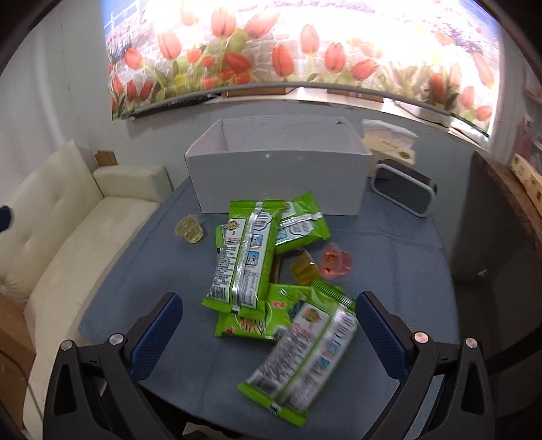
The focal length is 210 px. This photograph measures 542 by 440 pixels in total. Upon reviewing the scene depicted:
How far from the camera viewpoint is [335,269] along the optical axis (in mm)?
255

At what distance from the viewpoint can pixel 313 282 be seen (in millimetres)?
229

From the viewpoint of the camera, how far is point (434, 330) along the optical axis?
190mm

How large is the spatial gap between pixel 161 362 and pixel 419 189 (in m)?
0.488

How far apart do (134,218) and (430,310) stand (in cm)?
103.5

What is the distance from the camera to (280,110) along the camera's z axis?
1.821 feet

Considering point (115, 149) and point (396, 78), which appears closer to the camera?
point (396, 78)

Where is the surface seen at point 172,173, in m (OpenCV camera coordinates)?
(-0.439, -0.280, 0.864)

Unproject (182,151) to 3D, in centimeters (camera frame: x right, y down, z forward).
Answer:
(-34.9, -33.9, 76.2)

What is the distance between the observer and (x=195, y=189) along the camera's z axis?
0.338 metres

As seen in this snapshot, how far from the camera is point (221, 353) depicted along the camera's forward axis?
20.8cm

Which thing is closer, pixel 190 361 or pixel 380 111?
pixel 190 361

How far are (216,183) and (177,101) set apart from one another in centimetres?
47.9

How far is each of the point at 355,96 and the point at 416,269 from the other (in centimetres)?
64.2

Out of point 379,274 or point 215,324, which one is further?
point 379,274

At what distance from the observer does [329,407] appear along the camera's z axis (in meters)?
0.156

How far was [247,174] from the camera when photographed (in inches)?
12.10

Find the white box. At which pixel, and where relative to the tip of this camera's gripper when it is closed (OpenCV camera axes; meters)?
(278, 179), offset (0.015, -0.119, 0.180)
